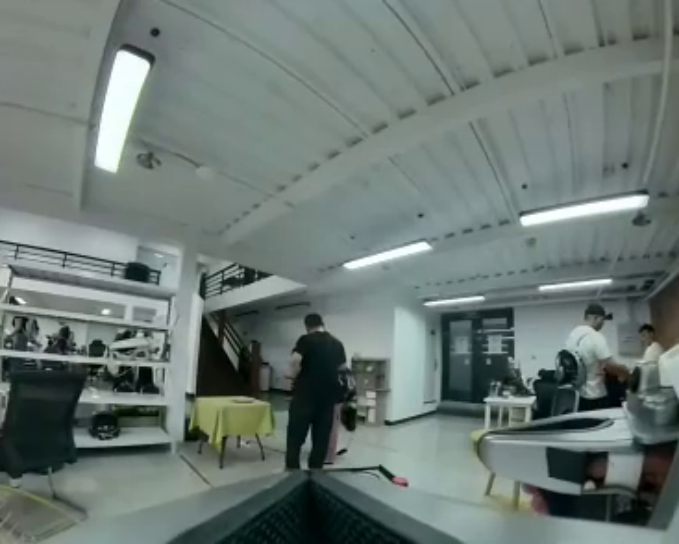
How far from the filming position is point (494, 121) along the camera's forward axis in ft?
6.592

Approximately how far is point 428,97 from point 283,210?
174.2 centimetres

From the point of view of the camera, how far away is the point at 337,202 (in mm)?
3232

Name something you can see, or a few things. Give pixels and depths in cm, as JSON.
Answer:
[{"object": "person", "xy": [320, 395], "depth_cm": 239.9}]

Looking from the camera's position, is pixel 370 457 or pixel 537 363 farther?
pixel 537 363

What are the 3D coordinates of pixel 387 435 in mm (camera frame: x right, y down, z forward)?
(840, 2611, 3990)

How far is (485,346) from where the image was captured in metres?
6.113

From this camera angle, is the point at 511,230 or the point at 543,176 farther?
the point at 511,230

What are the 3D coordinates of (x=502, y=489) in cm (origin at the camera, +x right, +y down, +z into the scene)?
(157.9, 188.8, 189.6)

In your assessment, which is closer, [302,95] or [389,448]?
[302,95]

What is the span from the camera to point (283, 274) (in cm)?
481.5

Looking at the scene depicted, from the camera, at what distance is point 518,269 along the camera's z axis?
4.726m

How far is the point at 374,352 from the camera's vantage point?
5440mm

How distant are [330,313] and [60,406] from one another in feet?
17.763

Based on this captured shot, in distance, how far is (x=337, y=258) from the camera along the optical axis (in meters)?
4.758

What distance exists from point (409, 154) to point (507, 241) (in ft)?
7.557

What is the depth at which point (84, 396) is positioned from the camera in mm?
1964

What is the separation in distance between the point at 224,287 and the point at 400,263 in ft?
14.481
